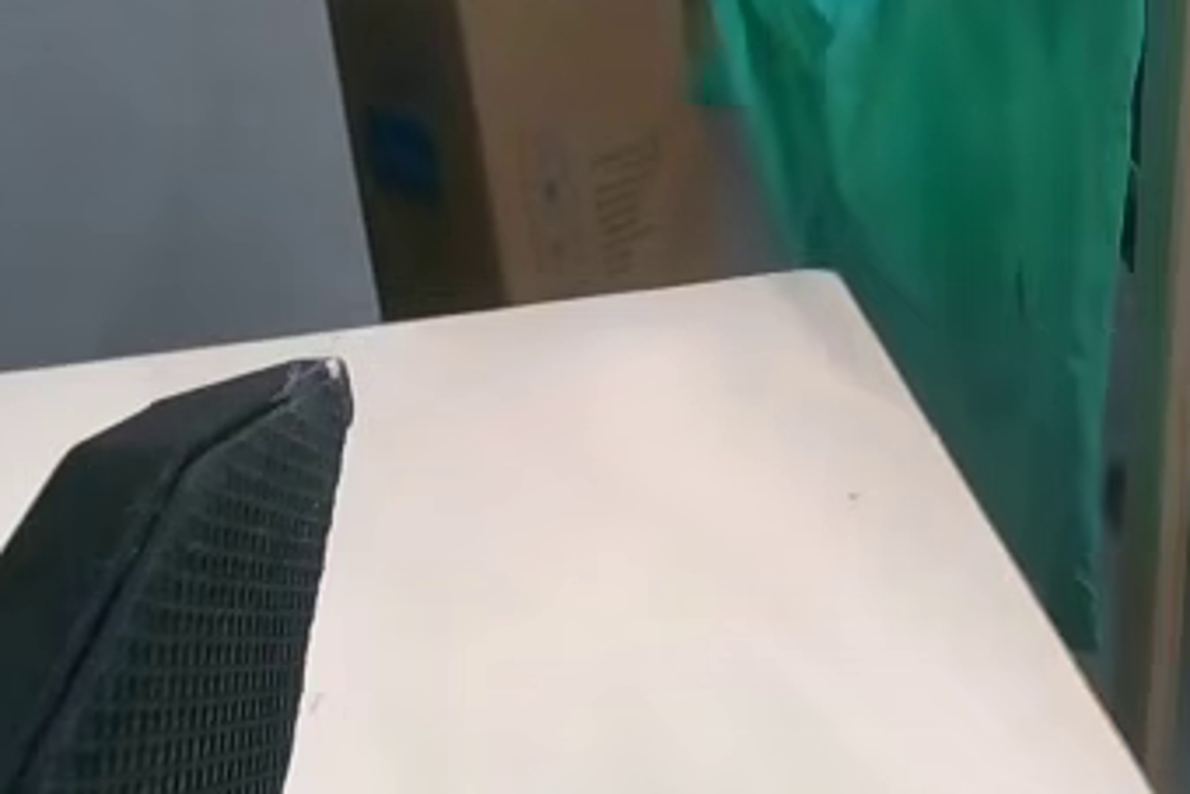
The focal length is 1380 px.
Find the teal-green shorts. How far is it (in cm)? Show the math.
Location: (939, 131)
Endpoints: (765, 179), (1132, 155)
Size in the image = √((1132 − 765)² + (179 − 155)²) = 368 px
Real size ≈ 17.4 cm
Distance from the camera = focal length × real size / size in the image = 1380 × 17.4 / 368 = 65.2 cm
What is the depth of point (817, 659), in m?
0.35
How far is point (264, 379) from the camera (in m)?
0.09
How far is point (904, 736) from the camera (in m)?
0.32
